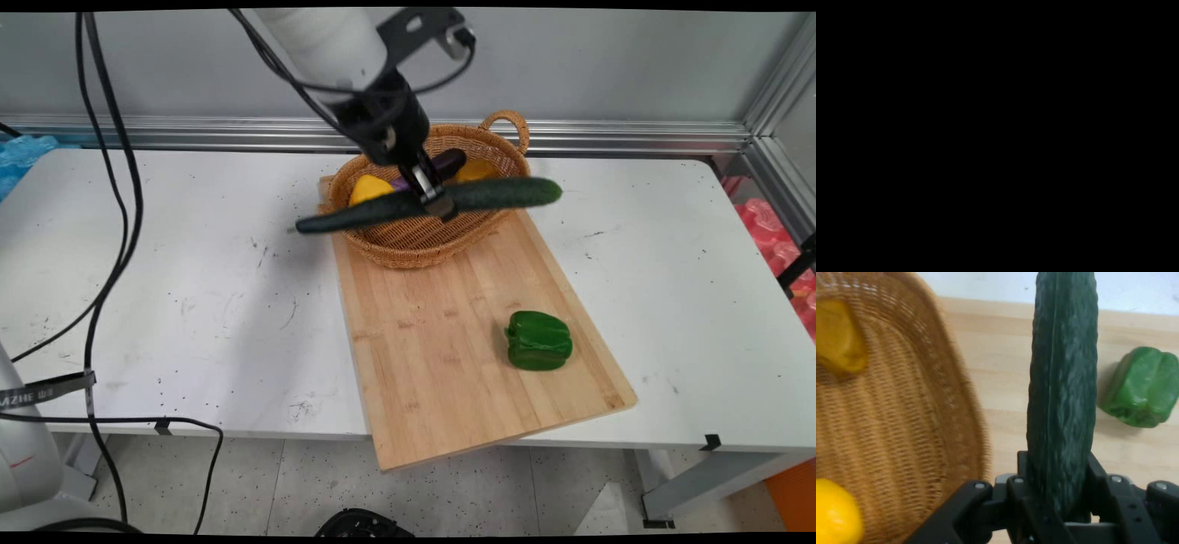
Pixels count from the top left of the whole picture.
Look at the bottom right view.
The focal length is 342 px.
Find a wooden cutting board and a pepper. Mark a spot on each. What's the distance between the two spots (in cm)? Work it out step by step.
Wooden cutting board: at (997, 357), depth ≈ 41.3 cm
Pepper: at (1144, 387), depth ≈ 35.6 cm
Gap across the image ≈ 15.6 cm
Depth gap = 41.3 − 35.6 = 5.7 cm
Straight-line distance = √(gap across the image² + depth gap²) = √(15.6² + 5.7²) = 16.6 cm
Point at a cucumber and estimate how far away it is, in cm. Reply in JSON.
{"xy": [1063, 385], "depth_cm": 14.1}
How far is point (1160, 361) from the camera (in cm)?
36.3
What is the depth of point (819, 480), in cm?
32.8
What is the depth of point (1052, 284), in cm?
14.7
